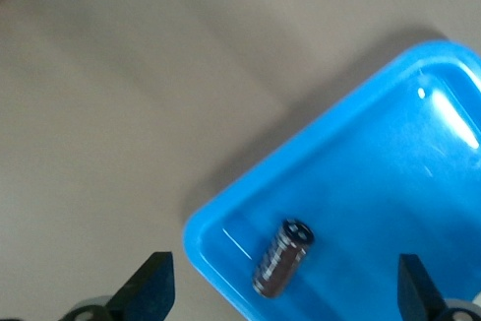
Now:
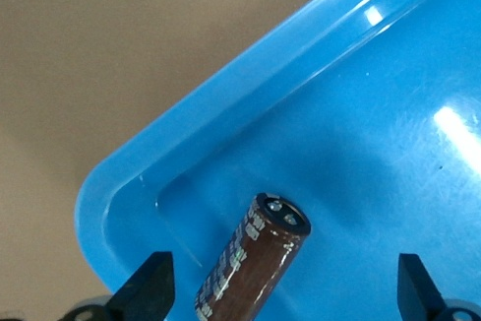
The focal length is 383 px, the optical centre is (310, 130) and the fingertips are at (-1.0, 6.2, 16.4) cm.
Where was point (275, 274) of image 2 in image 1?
[295, 265]
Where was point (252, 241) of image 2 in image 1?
[282, 250]
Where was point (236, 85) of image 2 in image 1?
[269, 172]
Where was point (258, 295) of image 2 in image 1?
[286, 277]
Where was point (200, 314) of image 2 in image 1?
[255, 287]
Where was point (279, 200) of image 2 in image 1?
[295, 223]
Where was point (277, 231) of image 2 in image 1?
[295, 244]
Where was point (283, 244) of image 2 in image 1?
[299, 250]
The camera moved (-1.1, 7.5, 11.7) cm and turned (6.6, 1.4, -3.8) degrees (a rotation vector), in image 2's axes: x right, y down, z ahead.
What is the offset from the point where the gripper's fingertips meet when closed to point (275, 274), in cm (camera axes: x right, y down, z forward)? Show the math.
In image 1: (295, 265)
Lens distortion: small
With the camera's turn undone = (295, 265) rotated by (-6.6, -1.4, 3.8) degrees = (274, 315)
Parallax in y = 315 − 274 = 41 px
Pixels from centre = 315 − 130 = 185 px
Depth = (focal length × move down − pixels from centre × move ahead) ÷ parallax = (383 × 7.5 − 185 × 11.7) ÷ 41 = (2872.5 − 2164.5) ÷ 41 = 708 ÷ 41 = 17.3 cm
Right of the camera = (x − centre x) × depth ÷ focal length = (275 − 310) × 17.3 ÷ 383 = -1.6 cm
Down from the camera = (y − centre y) × depth ÷ focal length = (274 − 130) × 17.3 ÷ 383 = 6.5 cm
From the fingertips = (right, down, depth) − fingertips = (-1.6, 6.5, 17.3) − (-1.0, 6.2, 16.4) = (-0.6, 0.3, 0.9) cm
Would closing now pinch that exact spot? maybe
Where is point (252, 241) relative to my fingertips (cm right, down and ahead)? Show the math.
In image 1: (282, 250)
Lens distortion: small
With the camera's turn undone = (282, 250) rotated by (-6.6, -1.4, 3.8) degrees = (261, 298)
Parallax in y = 298 − 241 = 57 px
Pixels from centre = 298 − 130 = 168 px
Depth = (focal length × move down − pixels from centre × move ahead) ÷ parallax = (383 × 7.5 − 168 × 11.7) ÷ 57 = (2872.5 − 1965.6) ÷ 57 = 906.9 ÷ 57 = 15.9 cm
Right of the camera = (x − centre x) × depth ÷ focal length = (252 − 310) × 15.9 ÷ 383 = -2.4 cm
Down from the camera = (y − centre y) × depth ÷ focal length = (241 − 130) × 15.9 ÷ 383 = 4.6 cm
From the fingertips = (right, down, depth) − fingertips = (-2.4, 4.6, 15.9) − (-1.0, 6.2, 16.4) = (-1.4, -1.6, -0.5) cm
Would closing now pinch that exact spot? maybe
